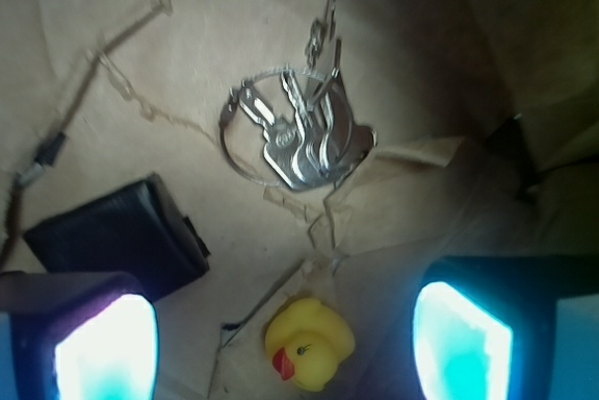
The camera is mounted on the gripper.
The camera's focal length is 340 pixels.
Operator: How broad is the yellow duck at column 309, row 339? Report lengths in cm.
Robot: 3.0 cm
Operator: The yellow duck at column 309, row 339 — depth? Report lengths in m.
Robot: 0.124 m
